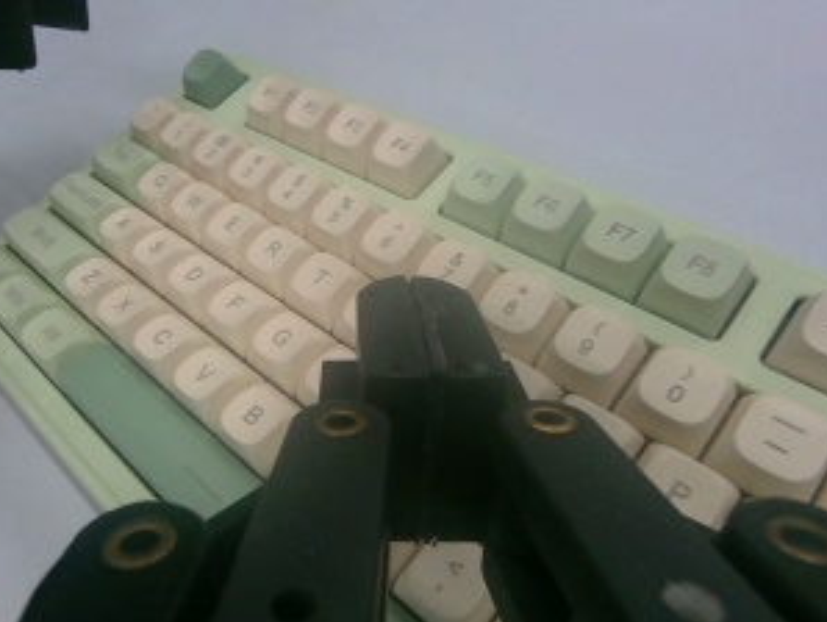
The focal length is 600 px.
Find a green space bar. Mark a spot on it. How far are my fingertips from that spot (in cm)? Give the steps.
Where the fingertips would meet: pixel (412, 379), depth ≈ 11.2 cm
Green space bar: pixel (176, 454), depth ≈ 13.5 cm
Forward = object depth - fingertip depth = 13.5 - 11.2 = 2.3 cm
Right of the fingertips ≈ -5.1 cm
Down from the fingertips ≈ 1.9 cm
Total distance = √(forward² + right² + down²) = √(2.3² + (-5.1)² + 1.9²) = 5.9 cm
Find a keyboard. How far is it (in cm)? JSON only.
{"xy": [148, 312], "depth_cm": 15.9}
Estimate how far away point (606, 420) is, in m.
0.115
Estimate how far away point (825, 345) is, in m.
0.110
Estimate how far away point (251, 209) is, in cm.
17.2
